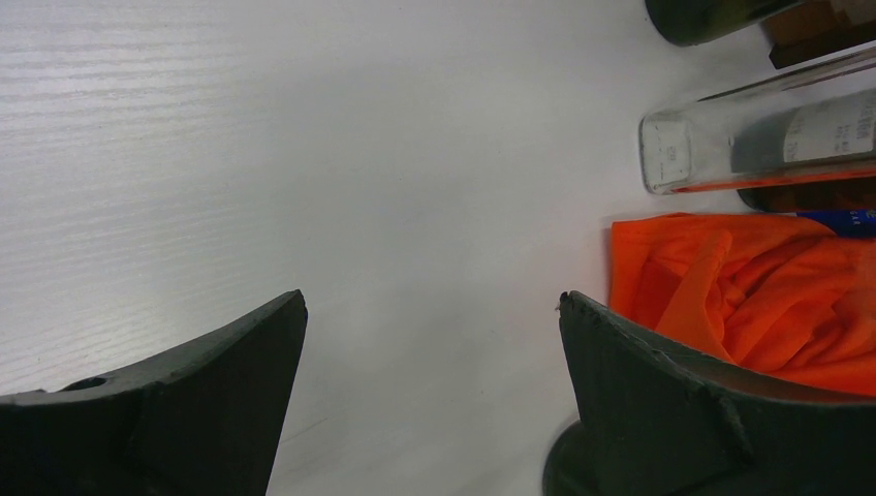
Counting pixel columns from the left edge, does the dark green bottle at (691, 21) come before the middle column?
no
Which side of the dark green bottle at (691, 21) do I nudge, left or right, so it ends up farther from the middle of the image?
left
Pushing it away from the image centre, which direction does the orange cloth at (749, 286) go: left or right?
right
